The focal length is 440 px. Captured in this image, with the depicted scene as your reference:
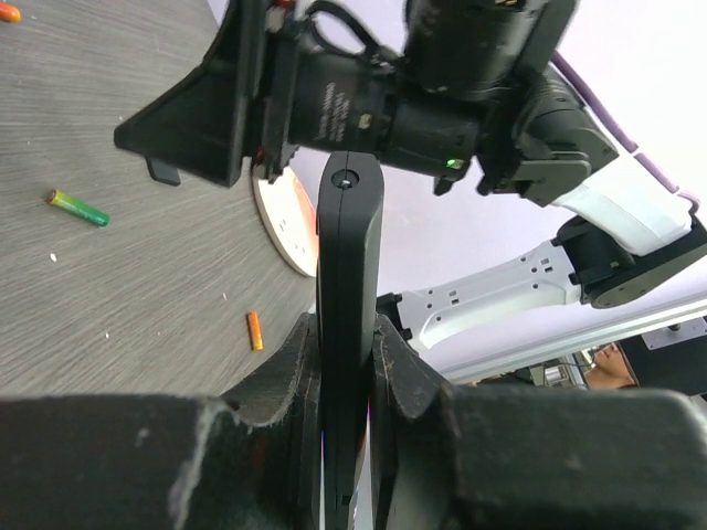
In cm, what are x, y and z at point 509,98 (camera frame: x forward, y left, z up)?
(23.7, -8.5, 9.3)

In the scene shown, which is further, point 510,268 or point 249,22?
point 510,268

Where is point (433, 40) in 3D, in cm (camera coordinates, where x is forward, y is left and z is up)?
(20.1, -3.7, 10.6)

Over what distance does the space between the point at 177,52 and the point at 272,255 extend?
0.284 metres

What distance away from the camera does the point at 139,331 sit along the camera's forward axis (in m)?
0.327

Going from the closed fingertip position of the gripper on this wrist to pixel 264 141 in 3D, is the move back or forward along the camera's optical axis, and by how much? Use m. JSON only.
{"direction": "forward", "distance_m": 0.090}

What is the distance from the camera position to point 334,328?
9.5 cm

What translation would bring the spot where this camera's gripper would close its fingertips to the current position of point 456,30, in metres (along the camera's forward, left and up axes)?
(0.043, -0.049, 0.124)

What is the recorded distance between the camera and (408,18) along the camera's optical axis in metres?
0.212

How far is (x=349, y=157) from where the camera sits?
99mm

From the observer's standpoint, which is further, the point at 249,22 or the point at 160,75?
the point at 160,75

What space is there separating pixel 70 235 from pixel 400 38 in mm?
617

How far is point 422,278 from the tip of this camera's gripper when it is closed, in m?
0.708

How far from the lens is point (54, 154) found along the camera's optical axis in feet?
1.017

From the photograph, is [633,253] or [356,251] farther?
[633,253]

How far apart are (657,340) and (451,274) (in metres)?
0.480

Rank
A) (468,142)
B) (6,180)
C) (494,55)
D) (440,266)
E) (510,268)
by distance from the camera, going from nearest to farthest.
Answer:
(494,55)
(468,142)
(6,180)
(510,268)
(440,266)

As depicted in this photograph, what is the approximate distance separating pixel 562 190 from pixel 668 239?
0.650 feet

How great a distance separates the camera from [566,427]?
1.28 inches

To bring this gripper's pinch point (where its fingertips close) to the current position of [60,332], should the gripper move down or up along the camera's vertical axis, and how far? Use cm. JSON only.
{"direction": "down", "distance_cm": 2.3}

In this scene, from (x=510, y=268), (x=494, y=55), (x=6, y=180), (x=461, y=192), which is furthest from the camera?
(x=461, y=192)

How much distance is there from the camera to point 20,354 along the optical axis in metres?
0.241

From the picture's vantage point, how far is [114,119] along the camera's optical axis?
1.263ft

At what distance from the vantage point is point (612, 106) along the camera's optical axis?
702 mm

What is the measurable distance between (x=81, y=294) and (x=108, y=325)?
28 mm

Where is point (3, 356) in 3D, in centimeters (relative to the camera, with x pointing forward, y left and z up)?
(23.2, 19.0, -4.8)

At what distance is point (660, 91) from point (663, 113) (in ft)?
0.116
